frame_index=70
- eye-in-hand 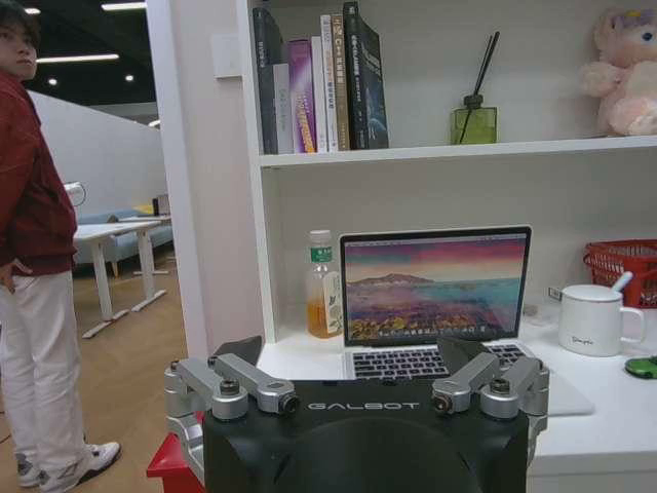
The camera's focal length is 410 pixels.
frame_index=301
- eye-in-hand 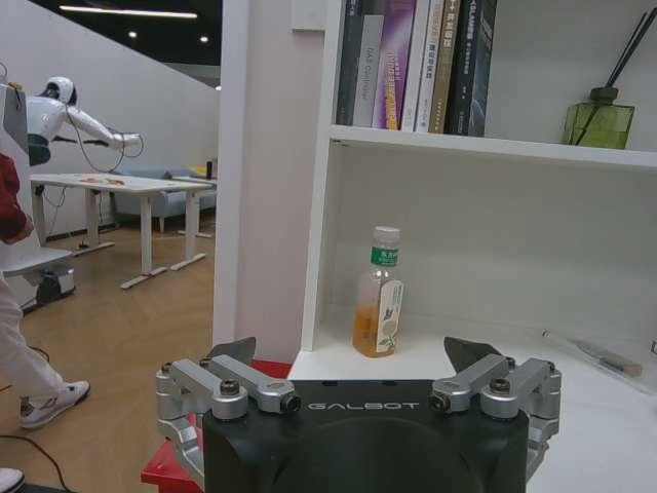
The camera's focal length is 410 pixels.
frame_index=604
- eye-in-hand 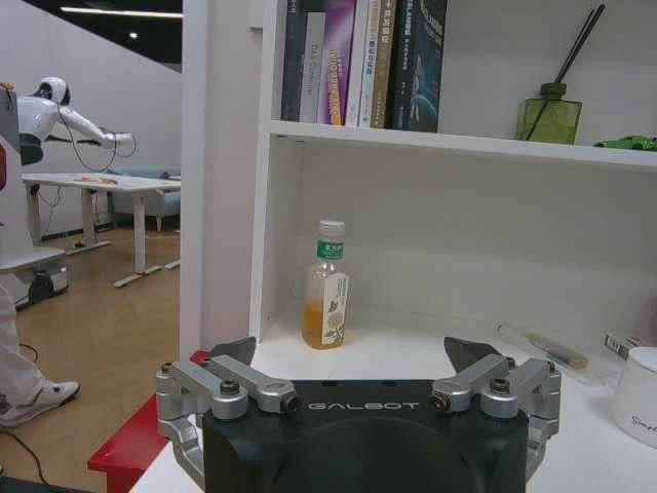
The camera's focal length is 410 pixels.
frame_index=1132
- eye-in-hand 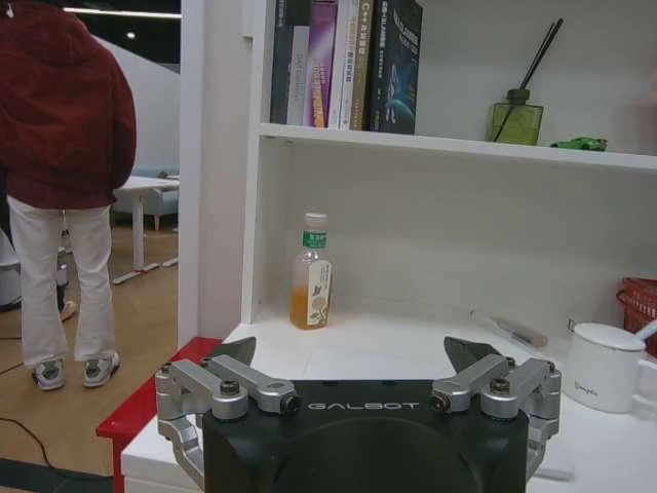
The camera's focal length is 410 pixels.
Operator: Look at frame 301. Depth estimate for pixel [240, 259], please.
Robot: About 891 millimeters
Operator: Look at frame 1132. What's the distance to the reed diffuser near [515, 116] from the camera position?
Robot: About 777 millimeters
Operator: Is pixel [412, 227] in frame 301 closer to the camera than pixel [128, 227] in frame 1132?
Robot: Yes
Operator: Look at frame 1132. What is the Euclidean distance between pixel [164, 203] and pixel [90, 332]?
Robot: About 3645 millimeters
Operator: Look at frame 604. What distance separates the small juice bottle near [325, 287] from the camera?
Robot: About 624 millimeters
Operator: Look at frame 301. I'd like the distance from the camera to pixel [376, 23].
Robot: About 596 millimeters
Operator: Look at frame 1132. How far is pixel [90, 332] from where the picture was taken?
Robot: About 1727 millimeters
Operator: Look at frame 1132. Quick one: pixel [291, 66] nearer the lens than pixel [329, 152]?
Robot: Yes
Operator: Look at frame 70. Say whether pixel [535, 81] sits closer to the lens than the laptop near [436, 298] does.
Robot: No
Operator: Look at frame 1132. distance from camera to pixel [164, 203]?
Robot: About 5082 millimeters
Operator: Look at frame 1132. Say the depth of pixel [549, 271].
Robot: About 866 millimeters
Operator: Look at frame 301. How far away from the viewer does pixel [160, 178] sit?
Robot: About 5235 millimeters
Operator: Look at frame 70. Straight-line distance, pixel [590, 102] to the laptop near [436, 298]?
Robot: About 642 millimeters
